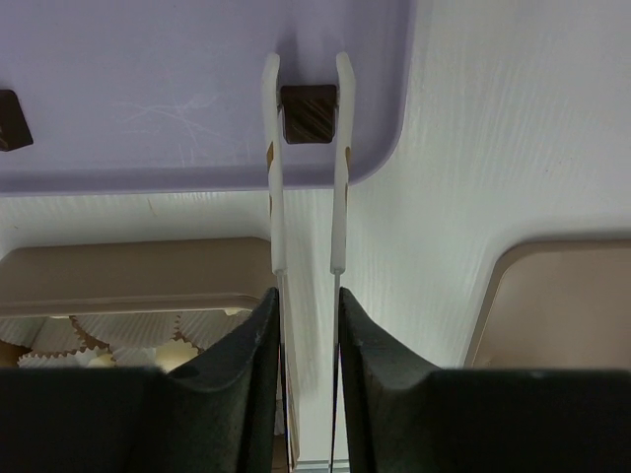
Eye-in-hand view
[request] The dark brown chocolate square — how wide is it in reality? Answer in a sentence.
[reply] My estimate is 0.025 meters.
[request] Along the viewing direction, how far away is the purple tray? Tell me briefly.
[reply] Looks like 0.188 meters.
